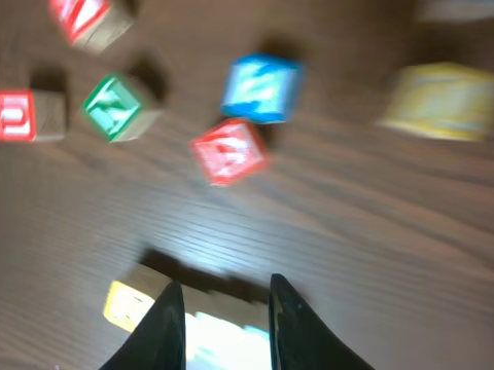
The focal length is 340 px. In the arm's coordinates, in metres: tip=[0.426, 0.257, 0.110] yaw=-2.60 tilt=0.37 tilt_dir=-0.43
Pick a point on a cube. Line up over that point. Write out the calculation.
Cube: pixel (265, 75)
Going straight down, the gripper lands at: (259, 214)
Error right in the picture ≈ 0.005 m
Error up in the picture ≈ 0.080 m
Picture right, in the arm's axes = (cos(yaw), sin(yaw)) = (cos(-2.60), sin(-2.60)) = (-0.857, -0.516)
Picture up, in the arm's axes = (-sin(yaw), cos(yaw)) = (0.516, -0.857)
Move = error right × picture right + error up × picture up = 0.005 × (-0.857, -0.516) + 0.080 × (0.516, -0.857) = (0.037, -0.071) m
Goal = tip + move = (0.426, 0.257) + (0.037, -0.071) = (0.463, 0.186) m
Distance to move = √(0.037² + (-0.071)²) = 0.080 m
Lined up to begin with (within 0.02 m)? 0.080 ≥ 0.02, so no
